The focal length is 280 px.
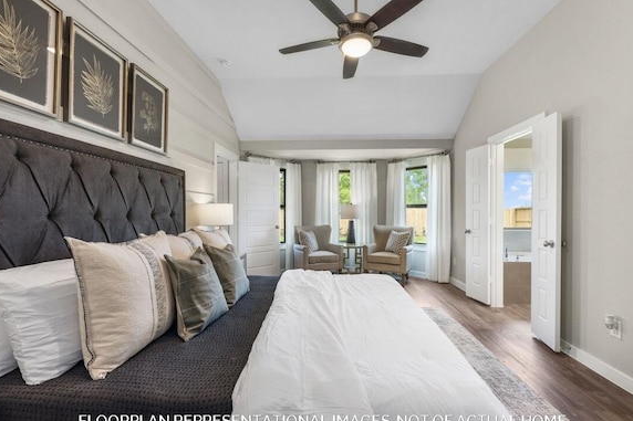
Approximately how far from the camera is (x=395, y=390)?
837 mm

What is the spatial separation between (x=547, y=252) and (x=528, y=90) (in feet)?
5.32

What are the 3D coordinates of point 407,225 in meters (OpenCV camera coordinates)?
(1.77, 0.30, 5.30)

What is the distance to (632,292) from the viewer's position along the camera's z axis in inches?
68.8

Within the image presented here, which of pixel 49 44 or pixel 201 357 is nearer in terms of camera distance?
pixel 201 357

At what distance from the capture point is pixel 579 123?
7.08ft

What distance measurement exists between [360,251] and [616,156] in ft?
12.1

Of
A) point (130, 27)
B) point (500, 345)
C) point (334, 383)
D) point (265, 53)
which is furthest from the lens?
point (265, 53)

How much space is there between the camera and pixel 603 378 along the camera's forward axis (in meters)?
1.89

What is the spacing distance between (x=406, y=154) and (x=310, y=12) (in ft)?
10.7

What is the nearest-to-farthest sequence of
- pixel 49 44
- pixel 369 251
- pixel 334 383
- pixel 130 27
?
1. pixel 334 383
2. pixel 49 44
3. pixel 130 27
4. pixel 369 251

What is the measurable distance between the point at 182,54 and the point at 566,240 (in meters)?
3.89

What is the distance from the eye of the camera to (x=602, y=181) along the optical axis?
1967 mm

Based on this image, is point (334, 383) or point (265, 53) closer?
point (334, 383)

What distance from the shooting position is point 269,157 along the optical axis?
5093 mm

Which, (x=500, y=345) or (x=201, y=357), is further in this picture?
(x=500, y=345)

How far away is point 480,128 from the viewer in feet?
11.9

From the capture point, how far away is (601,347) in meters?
1.94

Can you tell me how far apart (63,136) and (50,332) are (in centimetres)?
102

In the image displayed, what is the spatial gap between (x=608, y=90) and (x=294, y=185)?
168 inches

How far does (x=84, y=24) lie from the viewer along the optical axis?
163 centimetres

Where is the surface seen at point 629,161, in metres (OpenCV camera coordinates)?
(2.07, -0.32, 1.77)

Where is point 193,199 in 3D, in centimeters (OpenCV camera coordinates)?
(-129, -12, 292)
